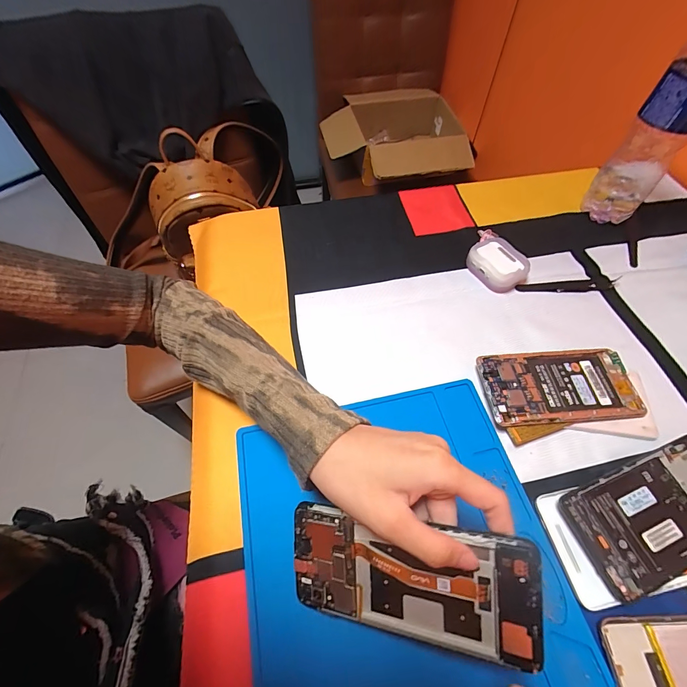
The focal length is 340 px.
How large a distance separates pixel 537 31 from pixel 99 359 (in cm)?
162.2

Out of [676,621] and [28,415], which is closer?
[676,621]

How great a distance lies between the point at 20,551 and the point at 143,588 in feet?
0.399

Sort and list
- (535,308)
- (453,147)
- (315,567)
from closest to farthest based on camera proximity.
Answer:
(315,567), (535,308), (453,147)

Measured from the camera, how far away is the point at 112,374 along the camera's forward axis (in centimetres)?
125.5

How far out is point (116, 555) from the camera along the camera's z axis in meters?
0.409

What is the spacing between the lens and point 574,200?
52.1 cm

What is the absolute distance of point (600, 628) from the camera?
0.783ft

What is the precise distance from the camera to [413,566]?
21.2 cm

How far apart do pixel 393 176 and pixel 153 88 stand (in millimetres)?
557

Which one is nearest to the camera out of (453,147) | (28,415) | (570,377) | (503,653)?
(503,653)

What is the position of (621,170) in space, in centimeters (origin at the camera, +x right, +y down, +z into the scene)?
(34.5, -21.4, 42.8)

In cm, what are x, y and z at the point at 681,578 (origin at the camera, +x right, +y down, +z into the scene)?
(24.7, 17.1, 25.2)

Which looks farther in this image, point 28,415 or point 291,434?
point 28,415

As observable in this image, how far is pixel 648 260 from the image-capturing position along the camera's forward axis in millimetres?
432

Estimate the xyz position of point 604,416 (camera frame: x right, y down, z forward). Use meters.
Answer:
(0.235, 0.066, 0.311)

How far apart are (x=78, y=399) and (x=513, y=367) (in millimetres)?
1450

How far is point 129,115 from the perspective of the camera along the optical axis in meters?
0.647

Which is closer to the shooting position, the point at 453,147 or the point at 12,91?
the point at 12,91

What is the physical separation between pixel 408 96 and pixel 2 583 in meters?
1.340

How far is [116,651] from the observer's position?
12.77 inches

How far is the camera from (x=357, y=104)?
3.352 feet

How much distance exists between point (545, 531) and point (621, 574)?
4.9cm
